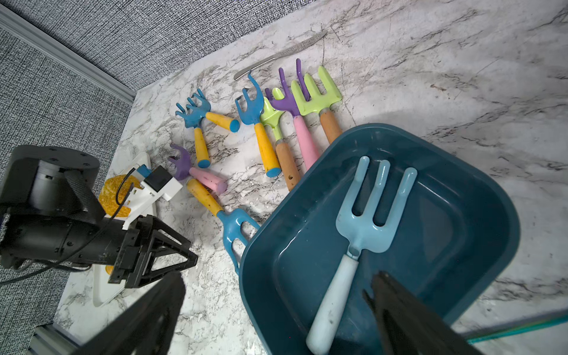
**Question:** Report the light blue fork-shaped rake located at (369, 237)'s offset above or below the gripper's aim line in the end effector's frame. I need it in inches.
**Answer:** The up/down offset of the light blue fork-shaped rake located at (369, 237) from the tool axis, in the gripper's frame, is 3.2 inches down.

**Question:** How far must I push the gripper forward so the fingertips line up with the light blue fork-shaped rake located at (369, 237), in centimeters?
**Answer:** Approx. 11.6 centimeters.

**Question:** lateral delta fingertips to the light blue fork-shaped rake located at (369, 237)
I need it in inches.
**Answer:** For the light blue fork-shaped rake located at (369, 237): 4.3 inches right.

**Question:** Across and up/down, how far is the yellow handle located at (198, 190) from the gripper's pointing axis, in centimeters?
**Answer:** The in-plane displacement from the gripper axis to the yellow handle located at (198, 190) amounts to 15.5 centimeters left and 11.4 centimeters down.

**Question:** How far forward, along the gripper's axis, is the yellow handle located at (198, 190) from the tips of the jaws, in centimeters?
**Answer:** The yellow handle located at (198, 190): 26.8 centimeters.

